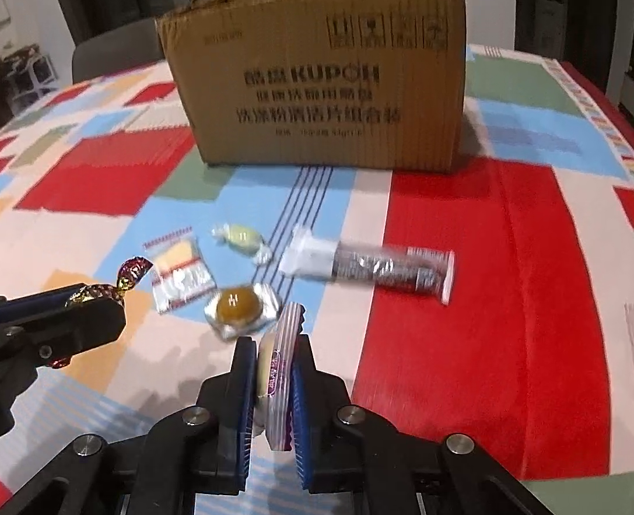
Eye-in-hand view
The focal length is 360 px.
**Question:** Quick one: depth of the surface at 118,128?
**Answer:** The surface at 118,128 sits about 45.2 centimeters away.

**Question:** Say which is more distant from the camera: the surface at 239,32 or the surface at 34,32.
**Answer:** the surface at 34,32

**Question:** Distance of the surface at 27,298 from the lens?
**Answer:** Its depth is about 11.3 centimeters.

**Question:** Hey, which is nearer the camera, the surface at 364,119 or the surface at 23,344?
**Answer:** The surface at 23,344, it seems.

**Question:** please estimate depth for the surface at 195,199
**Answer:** Around 30.0 centimeters.

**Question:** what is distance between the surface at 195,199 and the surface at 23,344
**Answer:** They're about 23.2 centimeters apart.

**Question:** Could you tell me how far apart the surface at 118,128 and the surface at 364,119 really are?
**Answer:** About 39.2 centimeters apart.

